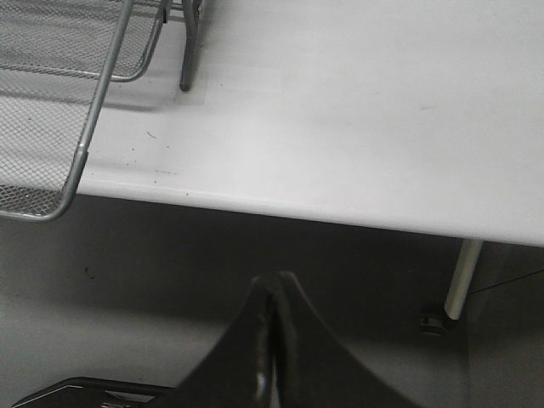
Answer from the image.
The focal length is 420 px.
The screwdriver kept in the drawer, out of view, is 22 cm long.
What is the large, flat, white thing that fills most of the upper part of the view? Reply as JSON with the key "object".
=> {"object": "tabletop"}
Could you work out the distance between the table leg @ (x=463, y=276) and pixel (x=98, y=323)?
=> 84.1 centimeters.
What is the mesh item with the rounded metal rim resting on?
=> It is resting on the white tabletop.
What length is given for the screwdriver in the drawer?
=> 22 cm
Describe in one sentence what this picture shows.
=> A black-and-white view looks down at a pale surface with a metal mesh item at its left, a dark floor below, and a blurry dark gripper at the bottom.
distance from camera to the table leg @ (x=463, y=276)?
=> 83.1 centimeters.
